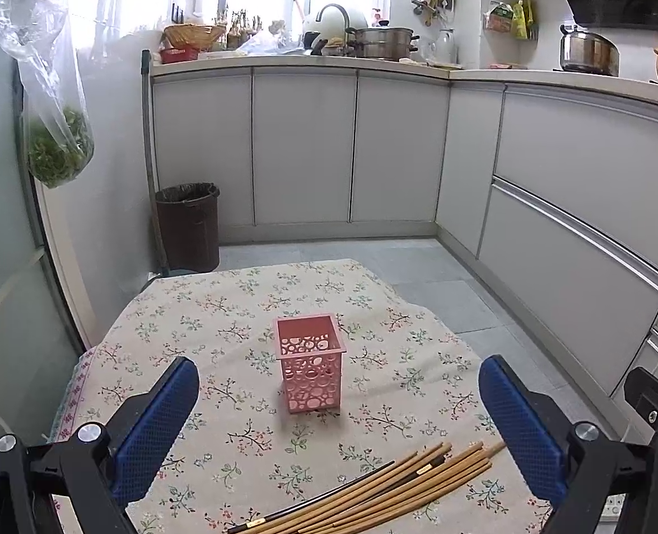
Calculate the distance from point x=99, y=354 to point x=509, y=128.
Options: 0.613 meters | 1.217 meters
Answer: 1.217 meters
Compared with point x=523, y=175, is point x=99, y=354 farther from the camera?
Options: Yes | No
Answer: No
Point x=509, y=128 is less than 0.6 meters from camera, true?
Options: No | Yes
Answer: No
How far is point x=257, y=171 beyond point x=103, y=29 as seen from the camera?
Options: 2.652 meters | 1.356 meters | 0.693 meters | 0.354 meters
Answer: 0.693 meters
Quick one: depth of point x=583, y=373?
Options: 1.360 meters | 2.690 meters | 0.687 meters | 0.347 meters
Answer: 0.687 meters
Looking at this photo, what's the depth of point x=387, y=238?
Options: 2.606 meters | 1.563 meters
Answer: 1.563 meters
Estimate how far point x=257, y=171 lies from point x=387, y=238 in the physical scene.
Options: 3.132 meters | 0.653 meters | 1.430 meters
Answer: 0.653 meters
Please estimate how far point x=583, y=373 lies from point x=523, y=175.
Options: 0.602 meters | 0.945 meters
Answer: 0.602 meters
